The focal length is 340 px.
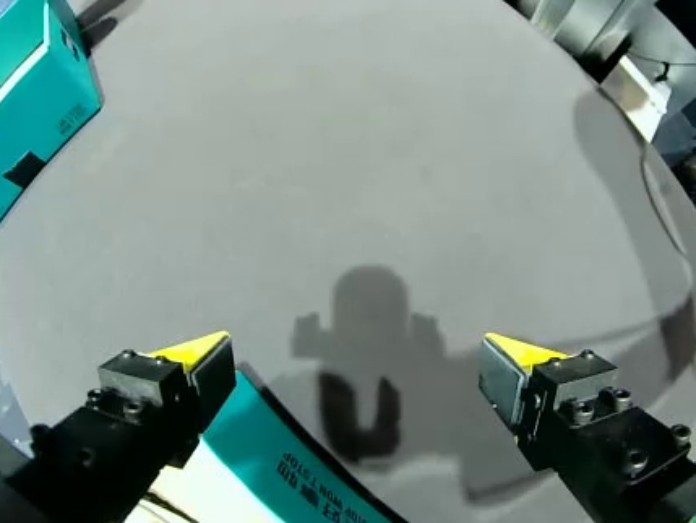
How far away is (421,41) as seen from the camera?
378mm

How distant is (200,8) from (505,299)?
23.09 inches

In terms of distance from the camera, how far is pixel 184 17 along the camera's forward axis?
390mm

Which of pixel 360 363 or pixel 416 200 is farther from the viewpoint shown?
pixel 416 200

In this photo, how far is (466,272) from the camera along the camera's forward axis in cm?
32.6

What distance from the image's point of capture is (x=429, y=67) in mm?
370

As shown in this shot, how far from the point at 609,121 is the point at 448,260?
1.123 feet

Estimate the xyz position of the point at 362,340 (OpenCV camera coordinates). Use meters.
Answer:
(0.013, 0.074, 0.315)

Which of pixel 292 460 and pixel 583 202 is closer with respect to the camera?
pixel 292 460

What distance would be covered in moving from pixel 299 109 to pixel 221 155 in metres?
0.101

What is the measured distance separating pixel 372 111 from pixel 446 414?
33.1 cm

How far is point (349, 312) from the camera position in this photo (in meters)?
0.320

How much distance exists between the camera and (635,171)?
0.347m

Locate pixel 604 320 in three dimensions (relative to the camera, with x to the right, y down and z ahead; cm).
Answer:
(29.4, 8.0, 31.5)

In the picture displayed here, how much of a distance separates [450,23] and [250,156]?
337mm

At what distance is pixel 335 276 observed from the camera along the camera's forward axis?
0.326 metres

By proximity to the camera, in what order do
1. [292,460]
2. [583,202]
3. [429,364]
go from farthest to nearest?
[583,202], [429,364], [292,460]

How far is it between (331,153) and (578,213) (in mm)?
296

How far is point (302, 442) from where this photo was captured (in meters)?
0.290

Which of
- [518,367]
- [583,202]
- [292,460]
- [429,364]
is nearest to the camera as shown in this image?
[518,367]

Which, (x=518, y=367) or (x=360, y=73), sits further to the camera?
(x=360, y=73)

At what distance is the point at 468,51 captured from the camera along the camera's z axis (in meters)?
0.376

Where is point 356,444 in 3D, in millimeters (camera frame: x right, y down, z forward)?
(5, 176, 297)
